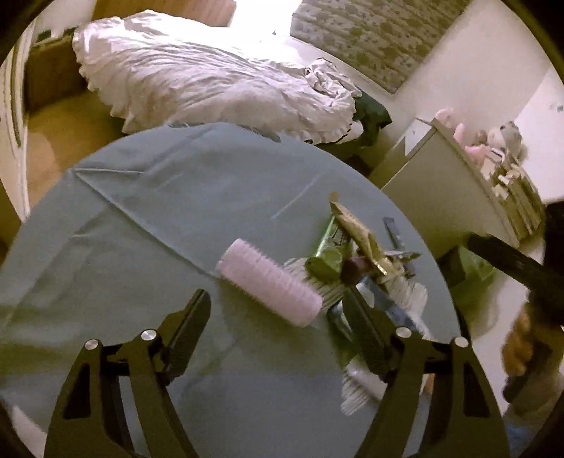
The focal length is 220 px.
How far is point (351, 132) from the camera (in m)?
1.020
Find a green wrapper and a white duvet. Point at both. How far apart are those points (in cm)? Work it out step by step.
Green wrapper: at (326, 264), depth ≈ 17.6 cm
White duvet: at (159, 69), depth ≈ 51.4 cm
Gap in the image plane ≈ 76.6 cm
Depth gap = 51.4 − 17.6 = 33.8 cm
Total distance = √(gap in the image plane² + depth gap²) = √(76.6² + 33.8²) = 83.7 cm
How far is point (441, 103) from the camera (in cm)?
112.2
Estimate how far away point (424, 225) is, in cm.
68.1
